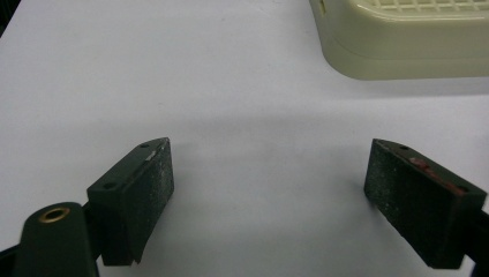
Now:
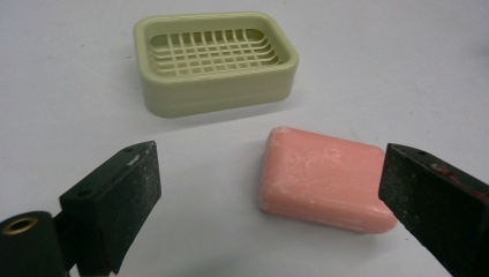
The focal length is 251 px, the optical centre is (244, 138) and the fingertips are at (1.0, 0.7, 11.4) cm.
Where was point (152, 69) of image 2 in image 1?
[369, 2]
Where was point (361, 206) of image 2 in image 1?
out of view
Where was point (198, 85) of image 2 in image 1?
[445, 30]
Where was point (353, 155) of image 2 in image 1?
out of view
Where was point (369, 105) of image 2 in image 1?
out of view
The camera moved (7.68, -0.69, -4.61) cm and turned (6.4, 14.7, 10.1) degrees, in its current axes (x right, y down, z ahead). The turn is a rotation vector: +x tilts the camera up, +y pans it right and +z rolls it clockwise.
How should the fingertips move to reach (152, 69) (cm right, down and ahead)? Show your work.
In image 1: (369, 2)
Lens distortion: small
Corrected for the turn = (369, 2) rotated by (-6.4, -14.7, -10.1) degrees = (273, 33)
Shift in x = 273 - 152 = 121 px
Pixels from centre = 273 - 244 = 29 px
Depth = (focal length × move right - pixels from centre × move ahead) / shift = (251 × 7.68 - 29 × (-4.61)) / 121 = (1927.68 - (-133.69)) / 121 = 2061.37 / 121 = 17.0 cm
Right of the camera = (x - centre x) × depth / focal length = (152 - 244) × 17.0 / 251 = -6.2 cm
Down from the camera = (y - centre y) × depth / focal length = (69 - 138) × 17.0 / 251 = -4.7 cm
Offset = (right, down, depth) - fingertips = (-6.2, -4.7, 17.0) - (1.0, 0.7, 11.4) = (-7.2, -5.4, 5.6) cm
Would the fingertips close on that exact spot? no
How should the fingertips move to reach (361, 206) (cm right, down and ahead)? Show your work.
In image 1: out of view, so can't triangulate
Depth by eye ≈ 13.5 cm
Right of the camera = (x - centre x) × depth / focal length = (361 - 244) × 13.5 / 251 = 6.3 cm
Down from the camera = (y - centre y) × depth / focal length = (206 - 138) × 13.5 / 251 = 3.7 cm
Offset = (right, down, depth) - fingertips = (6.3, 3.7, 13.5) - (1.0, 0.7, 11.4) = (5.3, 3.0, 2.1) cm
Would the fingertips close on that exact spot? no
